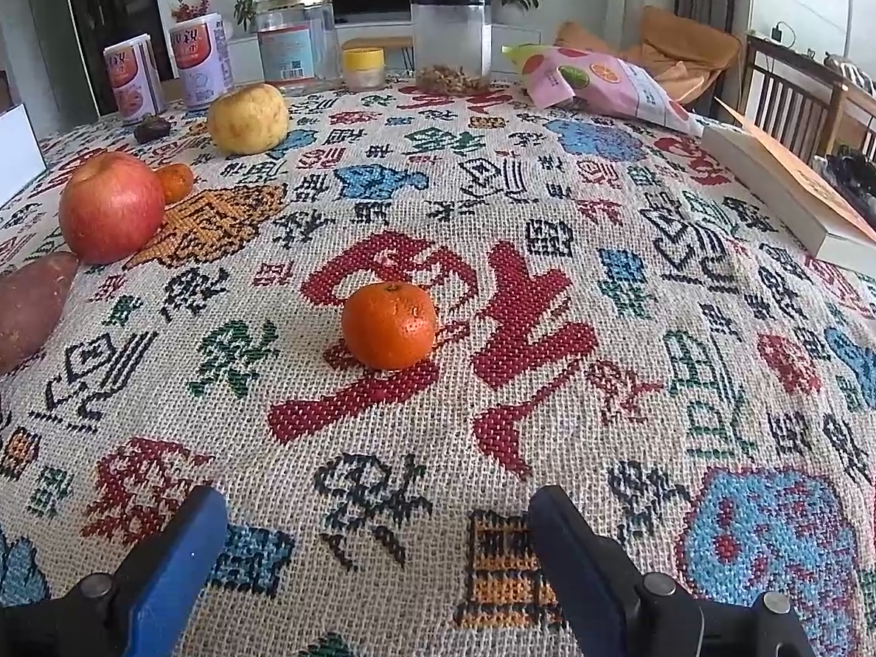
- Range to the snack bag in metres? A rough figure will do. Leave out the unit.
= 0.33
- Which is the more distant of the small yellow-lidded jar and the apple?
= small yellow-lidded jar
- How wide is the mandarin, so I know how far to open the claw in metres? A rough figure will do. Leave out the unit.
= 0.03
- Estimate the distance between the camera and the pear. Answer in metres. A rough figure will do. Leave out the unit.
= 0.29
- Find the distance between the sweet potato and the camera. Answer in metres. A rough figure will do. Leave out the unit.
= 0.16
